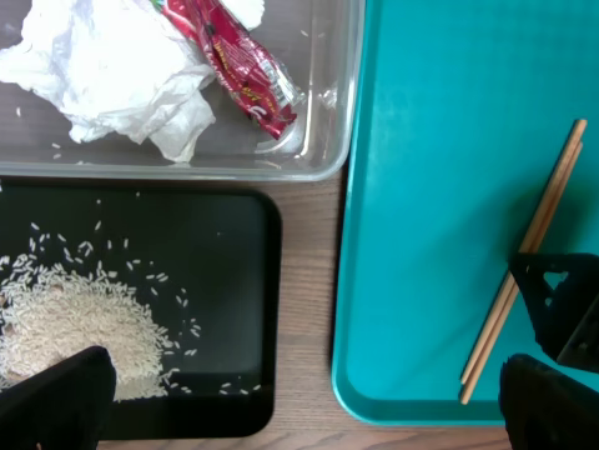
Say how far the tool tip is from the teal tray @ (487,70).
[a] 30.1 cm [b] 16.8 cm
[a] 30.1 cm
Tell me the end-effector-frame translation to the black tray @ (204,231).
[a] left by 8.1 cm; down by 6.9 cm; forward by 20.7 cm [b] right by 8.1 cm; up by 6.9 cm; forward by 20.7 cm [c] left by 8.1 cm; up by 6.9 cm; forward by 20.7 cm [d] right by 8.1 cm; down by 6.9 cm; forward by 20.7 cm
[a] left by 8.1 cm; down by 6.9 cm; forward by 20.7 cm
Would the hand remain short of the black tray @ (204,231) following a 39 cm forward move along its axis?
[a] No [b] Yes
[a] No
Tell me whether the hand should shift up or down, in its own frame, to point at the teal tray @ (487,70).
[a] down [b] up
[b] up
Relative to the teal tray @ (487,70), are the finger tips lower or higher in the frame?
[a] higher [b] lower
[b] lower
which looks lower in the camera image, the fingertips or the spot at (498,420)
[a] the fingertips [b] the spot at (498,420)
[b] the spot at (498,420)
